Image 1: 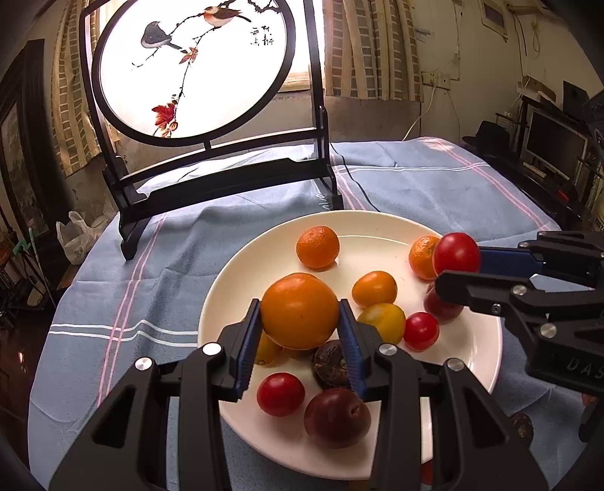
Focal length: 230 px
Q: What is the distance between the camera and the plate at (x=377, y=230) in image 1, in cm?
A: 25.2
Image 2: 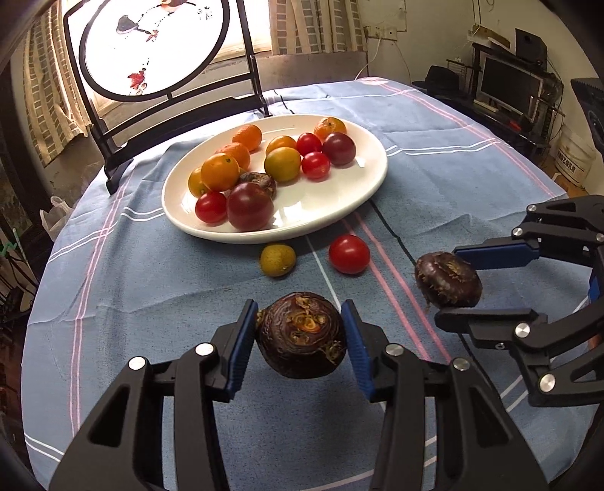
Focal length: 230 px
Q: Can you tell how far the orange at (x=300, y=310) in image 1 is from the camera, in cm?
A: 9.8
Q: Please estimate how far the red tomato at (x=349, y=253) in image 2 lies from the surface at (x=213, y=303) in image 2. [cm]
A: 10.7
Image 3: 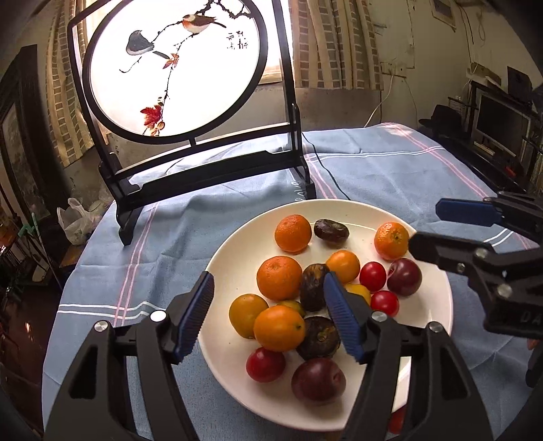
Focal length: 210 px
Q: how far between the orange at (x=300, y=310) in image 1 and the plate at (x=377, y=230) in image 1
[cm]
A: 18.4
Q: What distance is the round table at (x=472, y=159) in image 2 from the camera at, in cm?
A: 26.1
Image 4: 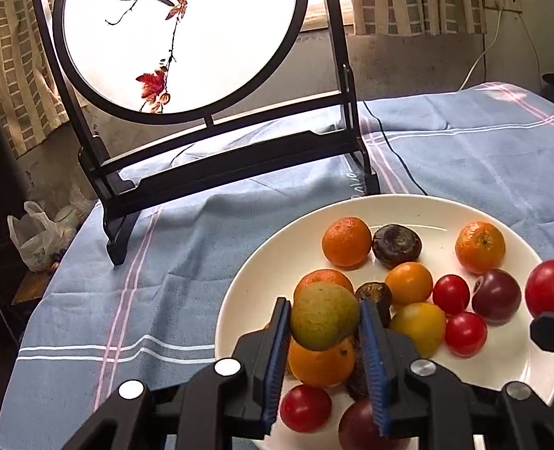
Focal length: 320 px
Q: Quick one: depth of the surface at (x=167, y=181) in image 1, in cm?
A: 47.4
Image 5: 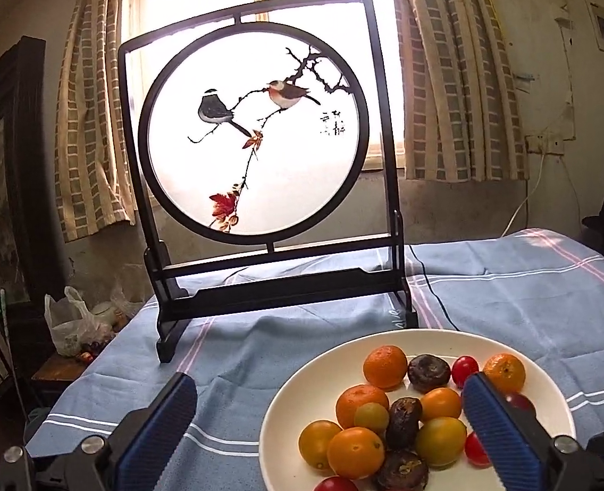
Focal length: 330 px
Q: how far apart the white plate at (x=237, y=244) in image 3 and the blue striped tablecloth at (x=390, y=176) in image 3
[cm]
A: 31.5
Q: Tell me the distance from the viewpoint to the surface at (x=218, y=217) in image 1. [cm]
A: 33.8
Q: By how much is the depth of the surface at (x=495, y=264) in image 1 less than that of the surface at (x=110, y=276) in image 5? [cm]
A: 114.3
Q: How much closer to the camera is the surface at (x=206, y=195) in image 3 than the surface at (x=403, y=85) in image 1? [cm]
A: 32.0
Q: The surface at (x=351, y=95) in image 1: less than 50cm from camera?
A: no
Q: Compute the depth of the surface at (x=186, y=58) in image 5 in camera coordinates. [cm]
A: 35.8
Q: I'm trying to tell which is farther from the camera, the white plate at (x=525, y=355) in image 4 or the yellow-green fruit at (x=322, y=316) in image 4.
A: white plate
